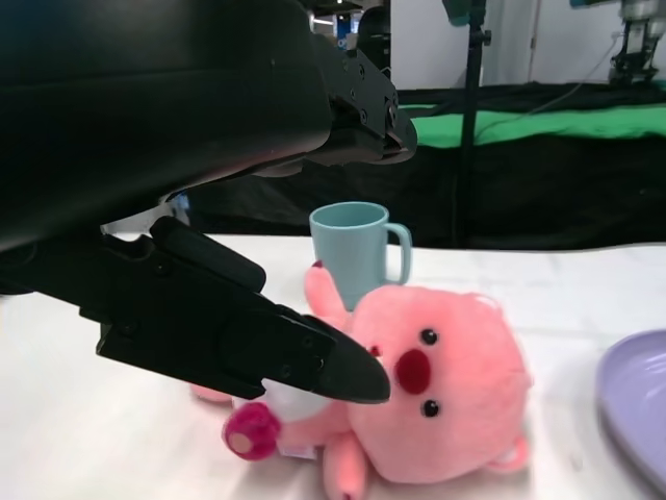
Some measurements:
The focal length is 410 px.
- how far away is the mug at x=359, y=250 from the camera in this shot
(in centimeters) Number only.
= 39.7
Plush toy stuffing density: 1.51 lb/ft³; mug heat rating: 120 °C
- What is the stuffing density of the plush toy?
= 1.51 lb/ft³
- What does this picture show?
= A black robot gripper is in front of a pink plush toy lying on a white table, with a mug behind it and part of a purple dish at the right.
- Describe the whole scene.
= Two black gripper fingers reach in from the left over a white table, where a pink stuffed animal lies on its side. A teal mug stands behind the toy, and part of a purple dish shows at the right edge. In the background there is black fabric with a strip of green, along with some dark stands and equipment.
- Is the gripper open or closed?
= The gripper is open.
